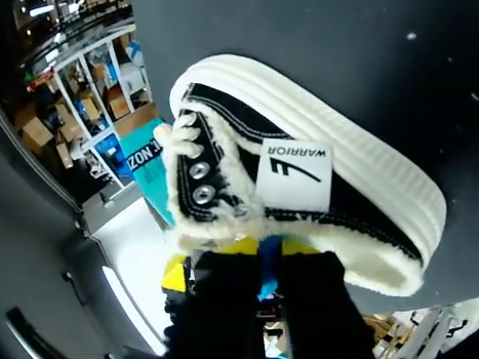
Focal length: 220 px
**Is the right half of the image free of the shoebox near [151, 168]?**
yes

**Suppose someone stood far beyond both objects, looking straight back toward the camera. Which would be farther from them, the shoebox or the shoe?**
the shoe

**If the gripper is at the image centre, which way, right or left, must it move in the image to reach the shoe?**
right

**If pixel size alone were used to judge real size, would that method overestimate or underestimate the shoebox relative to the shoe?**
underestimate

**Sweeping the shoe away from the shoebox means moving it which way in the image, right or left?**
right

